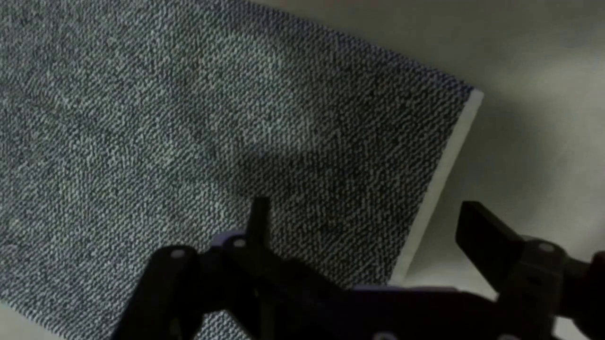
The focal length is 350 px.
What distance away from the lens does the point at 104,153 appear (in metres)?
0.219

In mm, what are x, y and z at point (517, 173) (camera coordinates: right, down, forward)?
(124, 1, 201)

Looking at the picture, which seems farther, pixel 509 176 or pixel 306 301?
pixel 509 176

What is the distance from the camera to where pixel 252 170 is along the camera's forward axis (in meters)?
0.207

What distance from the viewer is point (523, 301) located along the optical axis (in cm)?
8.3

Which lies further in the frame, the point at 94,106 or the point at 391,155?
the point at 94,106

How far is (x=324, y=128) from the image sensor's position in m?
0.201

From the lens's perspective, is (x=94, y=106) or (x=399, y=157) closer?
(x=399, y=157)

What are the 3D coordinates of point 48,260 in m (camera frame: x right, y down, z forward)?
(-0.165, 0.057, 0.224)

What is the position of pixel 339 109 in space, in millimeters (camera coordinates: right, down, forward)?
(21, -36, 200)

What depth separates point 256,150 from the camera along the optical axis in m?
0.206

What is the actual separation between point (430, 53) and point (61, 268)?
0.268 m

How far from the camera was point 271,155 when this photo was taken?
20.5cm

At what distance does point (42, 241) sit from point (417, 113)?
0.247 m

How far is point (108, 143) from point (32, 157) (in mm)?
55

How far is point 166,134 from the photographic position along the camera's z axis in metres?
0.214

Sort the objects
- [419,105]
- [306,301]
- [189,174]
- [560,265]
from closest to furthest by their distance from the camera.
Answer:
[306,301] < [560,265] < [419,105] < [189,174]

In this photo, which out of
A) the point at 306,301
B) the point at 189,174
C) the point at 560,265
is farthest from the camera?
the point at 189,174

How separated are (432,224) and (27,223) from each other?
0.258 m

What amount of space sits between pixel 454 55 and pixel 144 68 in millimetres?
189

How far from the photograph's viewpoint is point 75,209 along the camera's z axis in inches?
8.71

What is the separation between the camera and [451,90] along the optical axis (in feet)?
0.612

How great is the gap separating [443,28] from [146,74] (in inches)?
7.23
